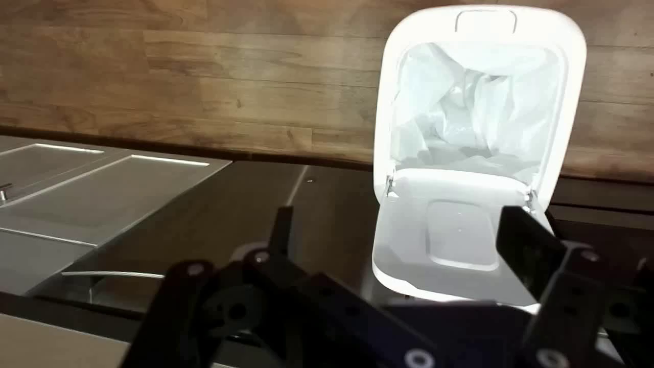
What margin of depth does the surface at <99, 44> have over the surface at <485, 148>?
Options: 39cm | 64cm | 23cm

64cm

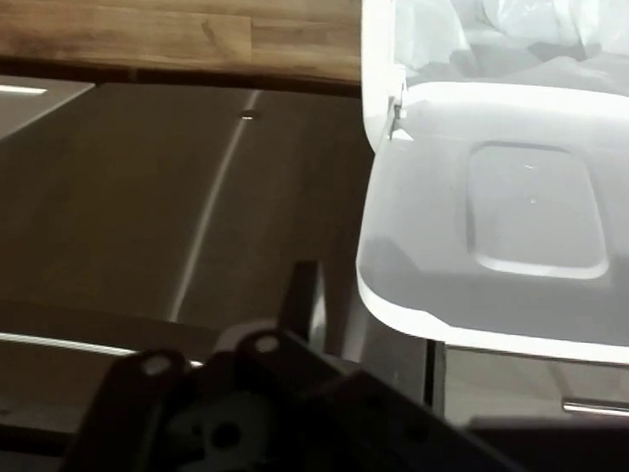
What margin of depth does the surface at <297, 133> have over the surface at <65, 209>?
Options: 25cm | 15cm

15cm

